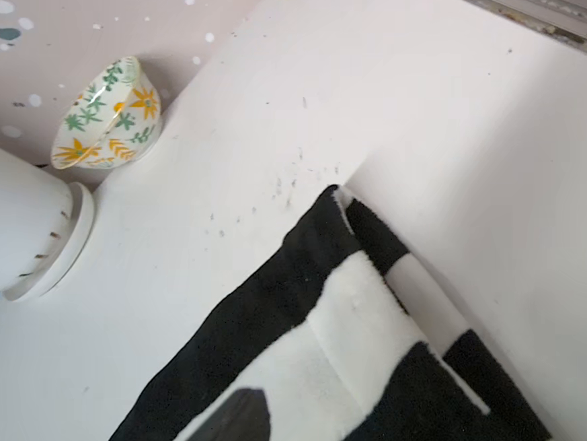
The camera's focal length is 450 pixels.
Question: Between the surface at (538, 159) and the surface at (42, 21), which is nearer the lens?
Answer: The surface at (538, 159)

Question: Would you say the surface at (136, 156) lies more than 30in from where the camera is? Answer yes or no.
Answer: No

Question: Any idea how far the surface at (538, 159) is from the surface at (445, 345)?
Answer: 4.2in

